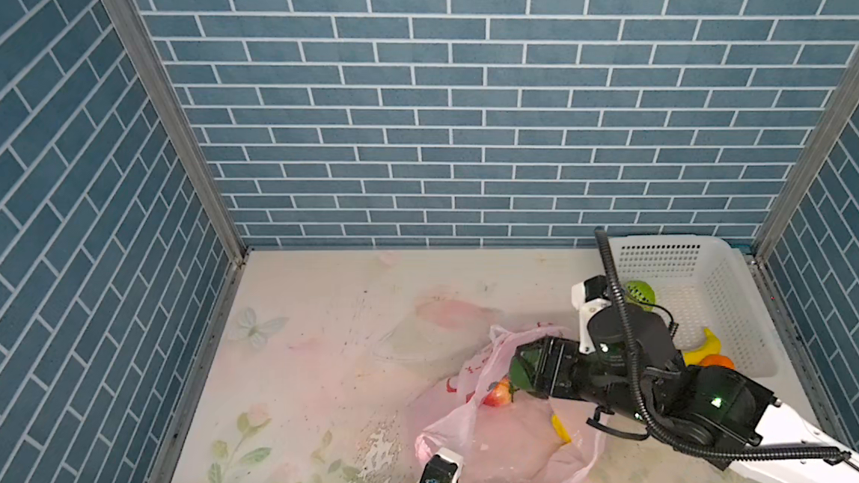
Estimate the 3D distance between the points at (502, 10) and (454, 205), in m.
0.421
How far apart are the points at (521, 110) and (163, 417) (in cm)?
85.5
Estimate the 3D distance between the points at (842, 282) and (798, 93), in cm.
35.4
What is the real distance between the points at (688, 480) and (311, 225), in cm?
91.6
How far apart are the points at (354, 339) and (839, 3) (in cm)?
100.6
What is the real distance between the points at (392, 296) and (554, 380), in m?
0.616
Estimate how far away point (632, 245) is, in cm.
112.2
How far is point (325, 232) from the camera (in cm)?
124.9
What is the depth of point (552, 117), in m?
1.025
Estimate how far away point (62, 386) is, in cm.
74.5
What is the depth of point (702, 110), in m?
1.018
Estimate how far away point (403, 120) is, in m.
1.036
